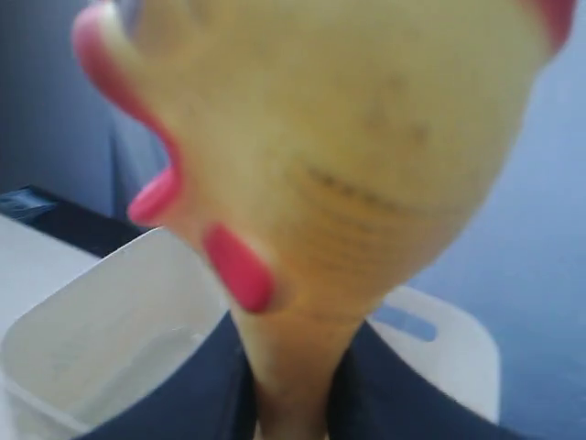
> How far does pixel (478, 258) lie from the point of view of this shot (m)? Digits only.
0.581
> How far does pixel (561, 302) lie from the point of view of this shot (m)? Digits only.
0.554
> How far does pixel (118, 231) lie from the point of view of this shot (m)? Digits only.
1.066
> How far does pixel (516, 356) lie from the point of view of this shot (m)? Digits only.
0.607
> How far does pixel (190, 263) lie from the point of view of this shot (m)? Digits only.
0.531
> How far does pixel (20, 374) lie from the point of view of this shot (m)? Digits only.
0.376
